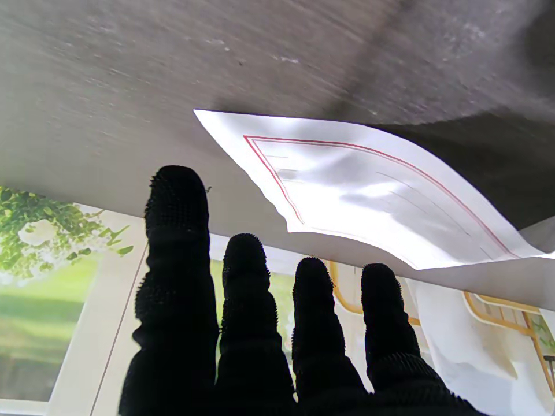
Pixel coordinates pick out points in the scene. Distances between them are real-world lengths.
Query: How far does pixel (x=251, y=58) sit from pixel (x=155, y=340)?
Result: 8.2cm
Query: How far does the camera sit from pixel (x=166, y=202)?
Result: 8.5cm
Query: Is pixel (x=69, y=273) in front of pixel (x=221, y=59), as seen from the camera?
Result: no
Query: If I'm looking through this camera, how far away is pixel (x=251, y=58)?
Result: 9.8cm
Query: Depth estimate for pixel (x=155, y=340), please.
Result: 7.7cm
